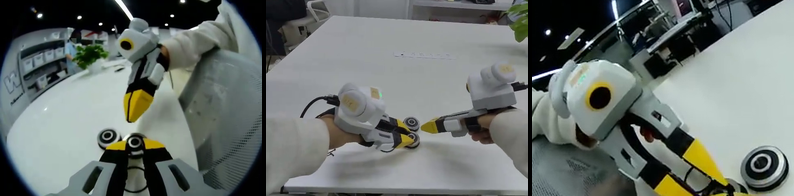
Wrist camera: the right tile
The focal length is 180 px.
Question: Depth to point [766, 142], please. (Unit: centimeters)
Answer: 16.3 centimeters

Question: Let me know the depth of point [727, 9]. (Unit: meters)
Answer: 1.885 meters

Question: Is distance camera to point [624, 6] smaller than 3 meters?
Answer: no

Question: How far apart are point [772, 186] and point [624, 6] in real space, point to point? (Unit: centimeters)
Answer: 471.1 centimeters

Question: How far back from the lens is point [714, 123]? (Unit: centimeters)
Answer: 24.9 centimeters

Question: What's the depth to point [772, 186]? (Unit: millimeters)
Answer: 114 millimeters

